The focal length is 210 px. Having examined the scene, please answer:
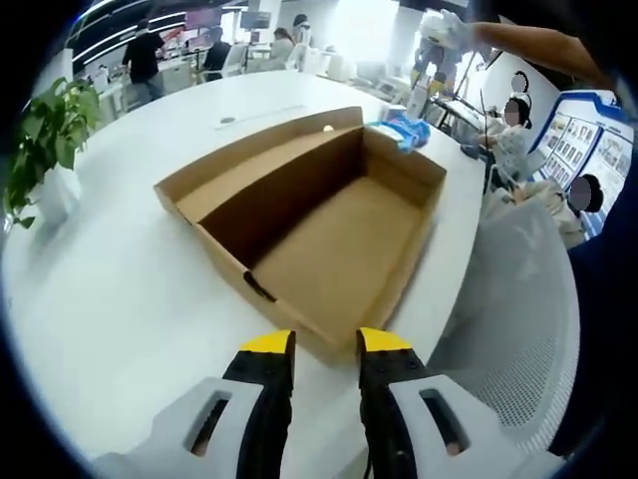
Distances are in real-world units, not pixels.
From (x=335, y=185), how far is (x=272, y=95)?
51.9 cm

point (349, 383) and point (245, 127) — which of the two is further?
point (245, 127)

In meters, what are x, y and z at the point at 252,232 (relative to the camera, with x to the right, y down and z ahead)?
(-0.080, -0.006, 0.217)

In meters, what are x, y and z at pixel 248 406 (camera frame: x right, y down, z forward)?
(-0.024, 0.052, 0.046)

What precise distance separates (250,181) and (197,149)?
277 millimetres

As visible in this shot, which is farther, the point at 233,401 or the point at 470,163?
the point at 470,163

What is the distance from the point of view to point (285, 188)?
0.753 feet

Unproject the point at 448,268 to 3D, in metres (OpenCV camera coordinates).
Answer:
(0.183, 0.048, 0.278)

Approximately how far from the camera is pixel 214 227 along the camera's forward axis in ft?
0.536

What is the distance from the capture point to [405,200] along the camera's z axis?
0.345 m

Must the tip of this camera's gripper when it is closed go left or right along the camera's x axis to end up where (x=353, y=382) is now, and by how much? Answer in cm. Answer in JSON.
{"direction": "right", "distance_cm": 2.8}

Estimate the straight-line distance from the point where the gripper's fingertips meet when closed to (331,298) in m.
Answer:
0.095

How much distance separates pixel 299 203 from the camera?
27.3cm

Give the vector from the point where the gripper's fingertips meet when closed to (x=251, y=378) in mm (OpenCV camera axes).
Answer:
(-26, 2, -62)

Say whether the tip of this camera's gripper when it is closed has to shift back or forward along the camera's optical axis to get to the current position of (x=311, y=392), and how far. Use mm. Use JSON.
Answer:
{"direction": "forward", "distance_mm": 34}

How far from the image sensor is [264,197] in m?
0.207

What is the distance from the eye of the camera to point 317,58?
307.3cm

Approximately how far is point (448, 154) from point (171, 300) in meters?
0.760

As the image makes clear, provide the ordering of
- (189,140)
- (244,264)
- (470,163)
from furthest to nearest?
(470,163)
(189,140)
(244,264)

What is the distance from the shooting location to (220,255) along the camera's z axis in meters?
0.140

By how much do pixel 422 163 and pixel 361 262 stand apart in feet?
0.593

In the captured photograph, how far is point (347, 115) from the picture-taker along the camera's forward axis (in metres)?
0.320

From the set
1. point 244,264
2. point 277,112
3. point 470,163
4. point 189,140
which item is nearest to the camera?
point 244,264

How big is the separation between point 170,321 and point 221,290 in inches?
2.83

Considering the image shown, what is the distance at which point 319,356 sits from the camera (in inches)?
6.86

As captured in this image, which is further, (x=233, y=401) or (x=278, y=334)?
(x=278, y=334)

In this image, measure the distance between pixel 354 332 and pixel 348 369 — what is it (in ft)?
0.130
